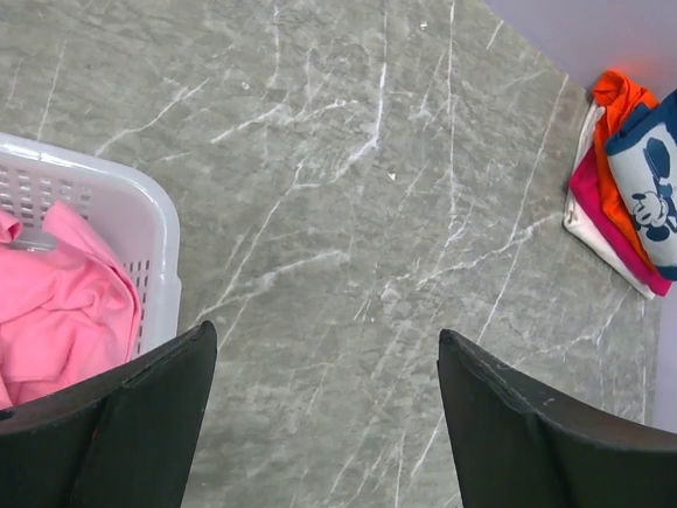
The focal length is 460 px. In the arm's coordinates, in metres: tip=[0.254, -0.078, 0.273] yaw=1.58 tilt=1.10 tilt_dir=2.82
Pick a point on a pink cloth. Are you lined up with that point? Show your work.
Pink cloth: pixel (56, 314)
Where the gripper would land if lowered vertically: (163, 336)
Offset right in the image ≈ -0.075 m
Offset up in the image ≈ 0.013 m
Image right, in the arm's axes = (cos(yaw), sin(yaw)) = (cos(1.58), sin(1.58)) = (-0.009, 1.000)
Image up, in the arm's axes = (-sin(yaw), cos(yaw)) = (-1.000, -0.009)
Move = offset right × image right + offset up × image up = -0.075 × (-0.009, 1.000) + 0.013 × (-1.000, -0.009) = (-0.012, -0.075) m
Target = tip + move = (0.254, -0.078) + (-0.012, -0.075) = (0.242, -0.153) m
Distance to move = √((-0.012)² + (-0.075)²) = 0.076 m
Lined up (within 0.02 m)? 0.076 ≥ 0.02, so no
